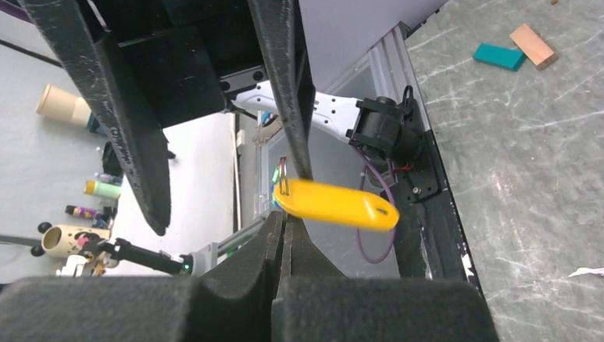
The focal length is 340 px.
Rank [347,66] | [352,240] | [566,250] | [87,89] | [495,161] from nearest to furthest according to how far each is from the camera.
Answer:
[87,89], [566,250], [495,161], [352,240], [347,66]

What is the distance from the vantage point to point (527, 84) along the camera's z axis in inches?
18.97

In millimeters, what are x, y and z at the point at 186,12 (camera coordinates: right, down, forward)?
(-54, -74, 157)

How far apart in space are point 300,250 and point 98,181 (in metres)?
2.671

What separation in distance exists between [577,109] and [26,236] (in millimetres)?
2770

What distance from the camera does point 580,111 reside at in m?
0.420

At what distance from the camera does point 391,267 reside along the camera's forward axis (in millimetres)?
569

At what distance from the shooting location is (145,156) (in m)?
0.141

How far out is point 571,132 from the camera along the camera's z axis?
0.422m

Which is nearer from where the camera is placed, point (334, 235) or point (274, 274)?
point (274, 274)

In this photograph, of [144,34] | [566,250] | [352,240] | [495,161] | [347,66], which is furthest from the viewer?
[347,66]

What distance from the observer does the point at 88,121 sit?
257.0 centimetres

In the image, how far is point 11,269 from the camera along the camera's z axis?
6.630ft

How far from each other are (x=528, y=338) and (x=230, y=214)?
2539 millimetres

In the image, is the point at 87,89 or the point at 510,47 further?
the point at 510,47

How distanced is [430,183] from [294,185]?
1.536 feet

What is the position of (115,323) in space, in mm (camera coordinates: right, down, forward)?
(-17, 14, 30)

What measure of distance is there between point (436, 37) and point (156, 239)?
223.9 centimetres

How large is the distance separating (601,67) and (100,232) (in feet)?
8.478

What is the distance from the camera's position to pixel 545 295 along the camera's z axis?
1.297 feet

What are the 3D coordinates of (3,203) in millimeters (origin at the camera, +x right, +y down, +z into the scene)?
(-1933, 213, 2150)

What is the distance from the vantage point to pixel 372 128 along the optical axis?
0.511 meters

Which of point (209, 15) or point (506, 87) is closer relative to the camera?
point (209, 15)
